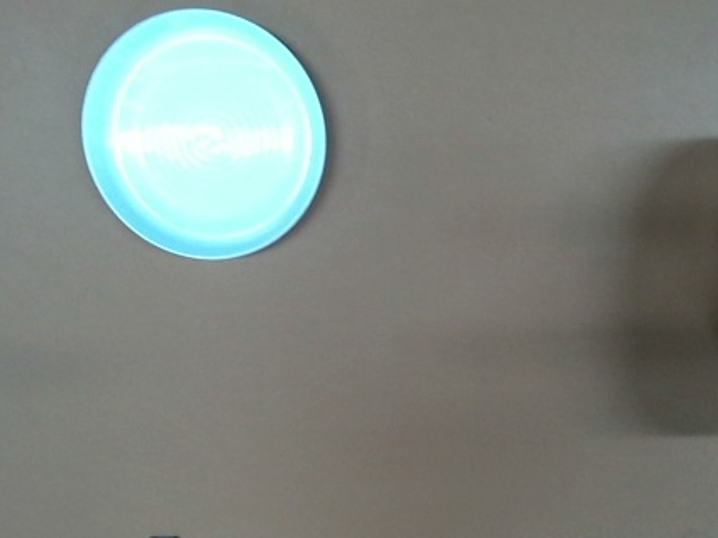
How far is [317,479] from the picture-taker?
22.81 inches

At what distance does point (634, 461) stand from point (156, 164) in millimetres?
479

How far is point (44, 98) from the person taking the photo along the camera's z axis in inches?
21.47

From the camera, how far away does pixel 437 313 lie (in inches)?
21.71

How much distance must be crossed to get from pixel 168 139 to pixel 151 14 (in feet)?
0.31

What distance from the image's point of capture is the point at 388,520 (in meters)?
0.58

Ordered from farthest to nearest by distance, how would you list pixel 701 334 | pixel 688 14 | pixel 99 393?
pixel 99 393 → pixel 701 334 → pixel 688 14

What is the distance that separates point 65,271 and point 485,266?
34.8 centimetres

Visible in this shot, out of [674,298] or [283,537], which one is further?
[283,537]

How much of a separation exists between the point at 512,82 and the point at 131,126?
299 mm

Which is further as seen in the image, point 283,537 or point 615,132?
point 283,537

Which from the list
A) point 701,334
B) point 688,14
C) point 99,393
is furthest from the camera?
point 99,393

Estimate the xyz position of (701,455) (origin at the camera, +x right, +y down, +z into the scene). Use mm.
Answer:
(310, 169, 556)

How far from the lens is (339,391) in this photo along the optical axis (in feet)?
1.86

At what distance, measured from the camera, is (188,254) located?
0.54 metres

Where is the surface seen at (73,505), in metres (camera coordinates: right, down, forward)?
(-0.257, 0.214, 0.596)

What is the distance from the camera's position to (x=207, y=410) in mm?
575

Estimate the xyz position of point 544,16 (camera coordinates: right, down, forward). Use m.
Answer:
(0.144, -0.195, 0.513)

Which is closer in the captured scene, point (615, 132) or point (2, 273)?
point (615, 132)

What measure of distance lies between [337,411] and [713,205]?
14.25 inches

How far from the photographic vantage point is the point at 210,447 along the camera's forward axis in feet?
1.90

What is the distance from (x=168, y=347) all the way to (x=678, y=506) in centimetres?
47.9

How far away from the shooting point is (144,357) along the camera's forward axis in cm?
57.2
